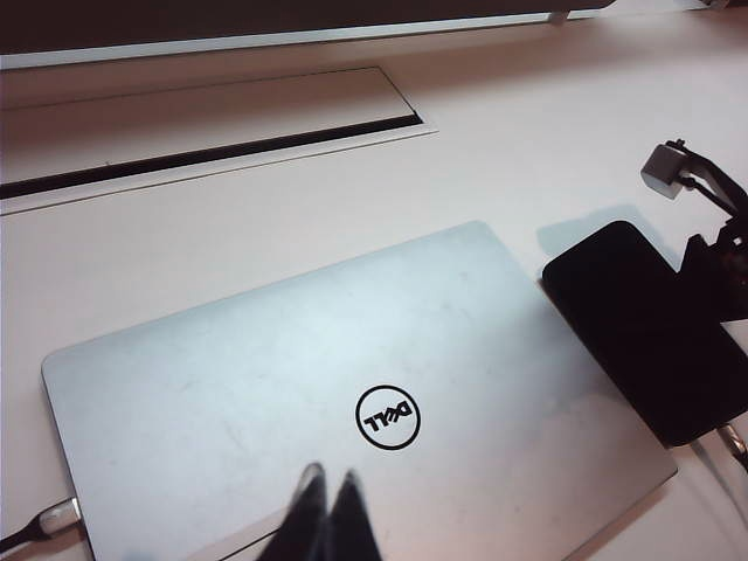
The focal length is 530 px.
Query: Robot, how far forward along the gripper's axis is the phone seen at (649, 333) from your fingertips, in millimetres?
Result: 255mm
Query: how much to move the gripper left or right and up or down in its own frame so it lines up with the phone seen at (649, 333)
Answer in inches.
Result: right: 7.8in, down: 5.5in
